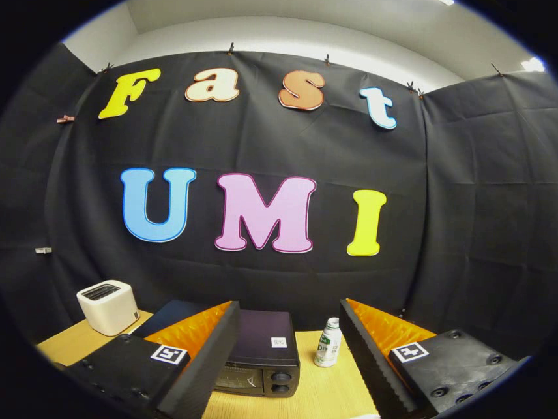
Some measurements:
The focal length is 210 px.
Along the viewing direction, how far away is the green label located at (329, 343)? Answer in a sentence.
The green label located at (329, 343) sits about 0.424 meters away.
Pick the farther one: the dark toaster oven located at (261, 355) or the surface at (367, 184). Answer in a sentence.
I'd go with the surface at (367, 184).
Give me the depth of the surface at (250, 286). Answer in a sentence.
It's 0.770 meters away.
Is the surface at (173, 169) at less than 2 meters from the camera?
yep
